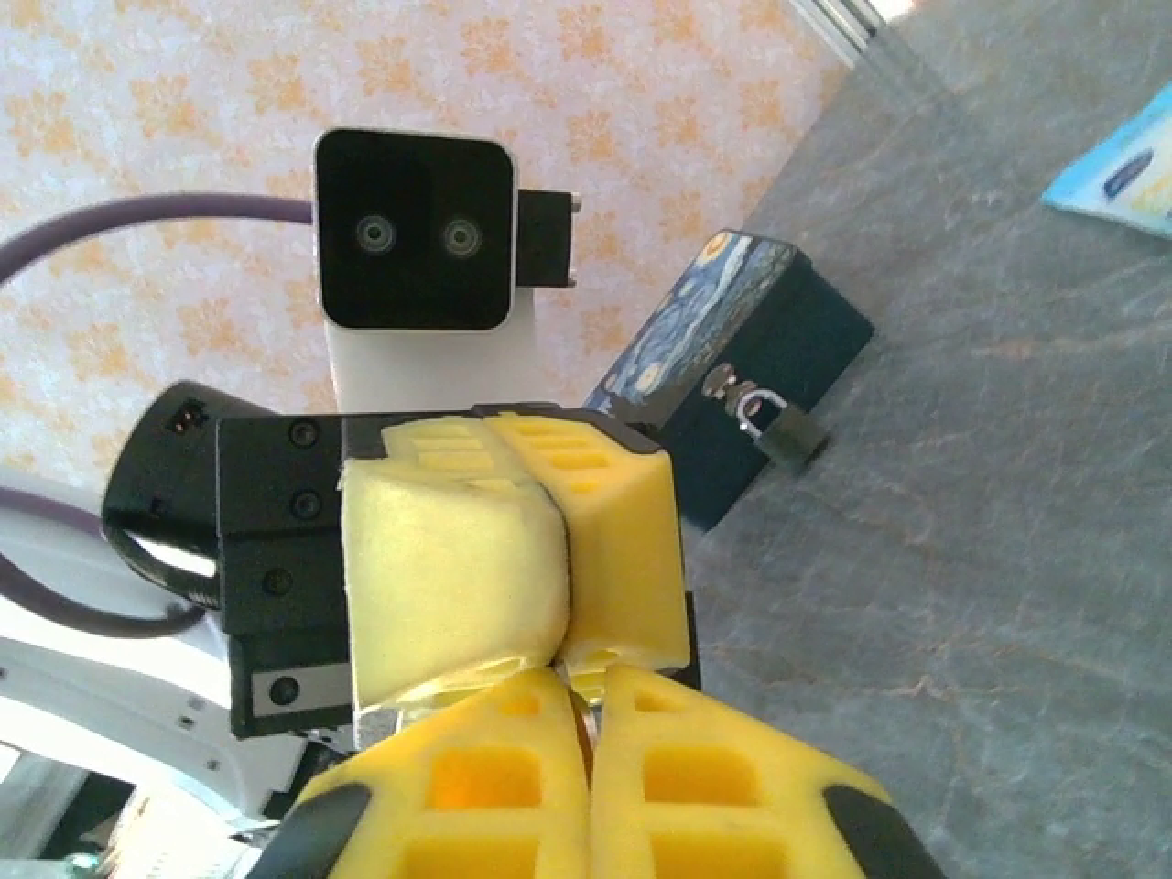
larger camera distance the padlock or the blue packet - the padlock
